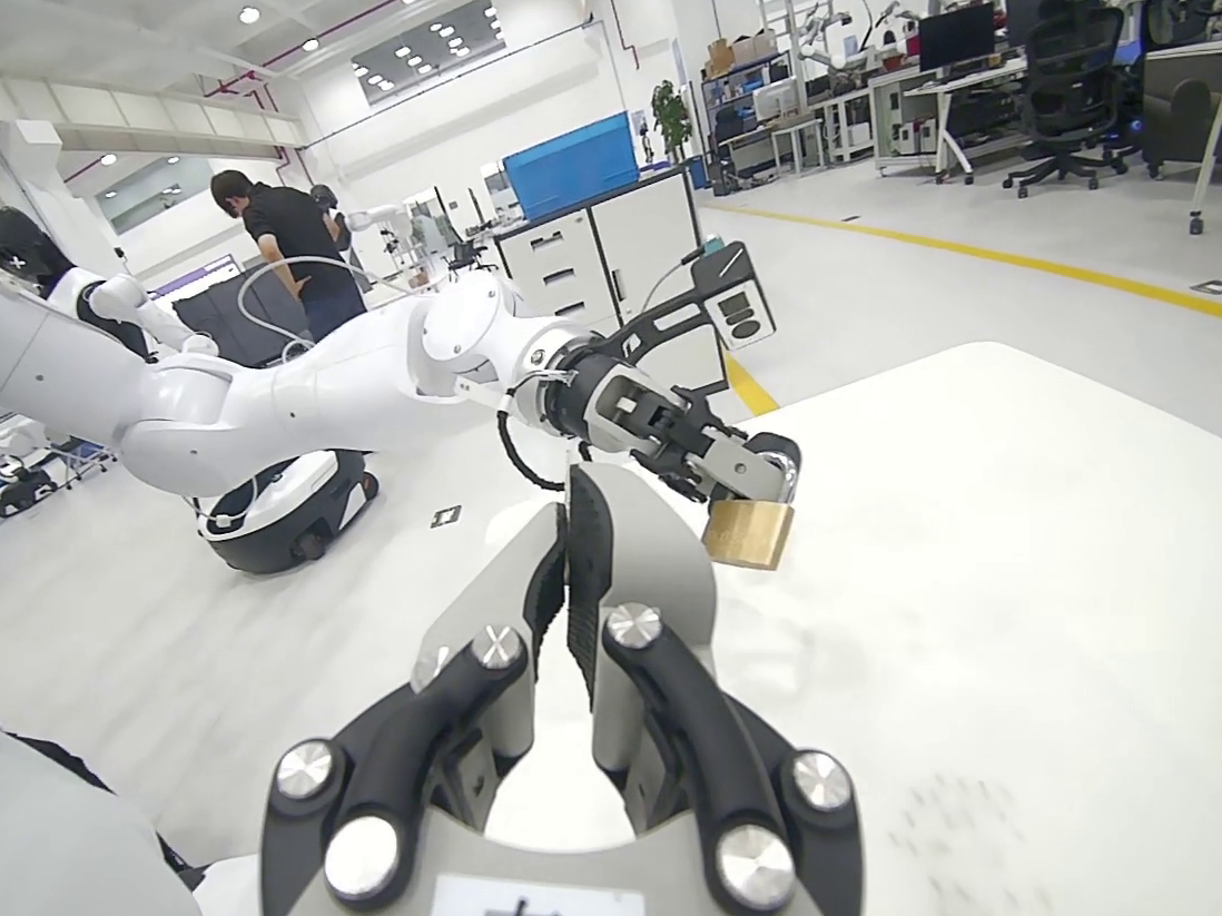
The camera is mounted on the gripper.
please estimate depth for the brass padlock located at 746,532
0.286m.
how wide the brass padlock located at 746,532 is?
0.042m.
